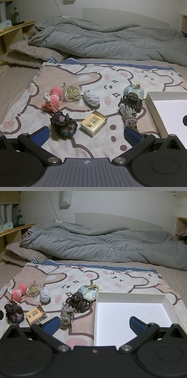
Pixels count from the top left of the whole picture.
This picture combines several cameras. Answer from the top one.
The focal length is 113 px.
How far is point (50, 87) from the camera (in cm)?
51.9
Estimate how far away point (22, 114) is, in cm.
37.4
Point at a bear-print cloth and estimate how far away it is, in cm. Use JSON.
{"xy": [72, 75], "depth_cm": 59.5}
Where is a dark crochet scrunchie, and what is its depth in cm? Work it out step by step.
Position in the image: (63, 125)
Edges: (55, 132), (70, 117)
Span in the image = sqrt((70 - 55)^2 + (132 - 117)^2) = 21 px
True span ≈ 6.2 cm
Depth = focal length * true span / span in the image = 113 * 6.2 / 21 = 33.4 cm
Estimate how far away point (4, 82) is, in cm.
56.4
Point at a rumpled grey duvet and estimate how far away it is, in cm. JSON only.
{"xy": [109, 41], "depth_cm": 81.4}
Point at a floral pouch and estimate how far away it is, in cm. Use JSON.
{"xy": [133, 89], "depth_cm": 45.6}
